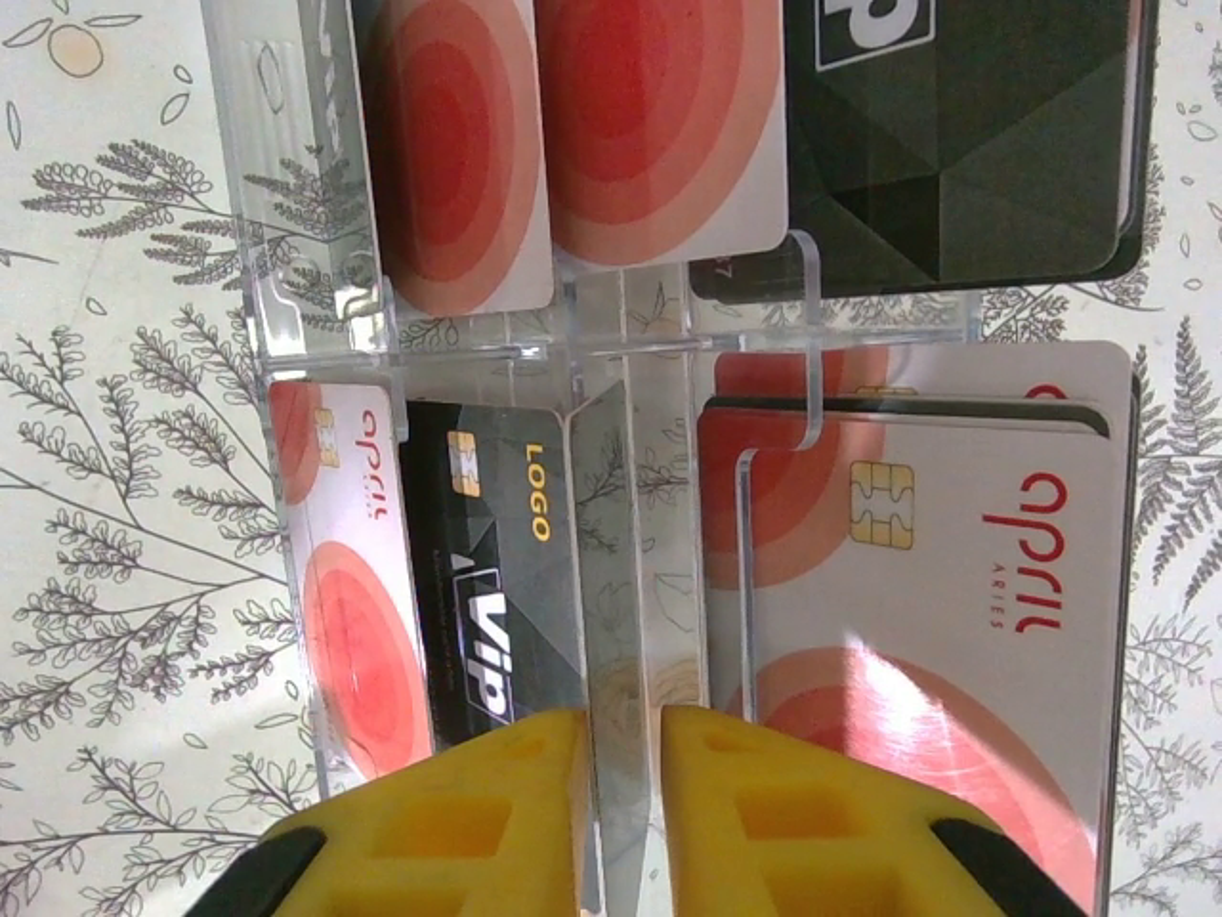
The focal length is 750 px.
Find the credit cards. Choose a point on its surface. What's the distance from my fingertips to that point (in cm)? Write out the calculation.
Where the fingertips would meet: at (626, 742), depth ~ 9.3 cm
Credit cards: at (917, 631), depth ~ 9.7 cm
Forward = object depth - fingertip depth = 9.7 - 9.3 = 0.4 cm
Right of the fingertips ~ 3.8 cm
Down from the fingertips ~ -1.3 cm
Distance = sqrt(forward**2 + right**2 + down**2) = sqrt(0.4**2 + 3.8**2 + (-1.3)**2) = 4.0 cm
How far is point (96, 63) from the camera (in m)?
0.145
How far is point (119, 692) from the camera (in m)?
0.164
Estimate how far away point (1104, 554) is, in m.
0.081
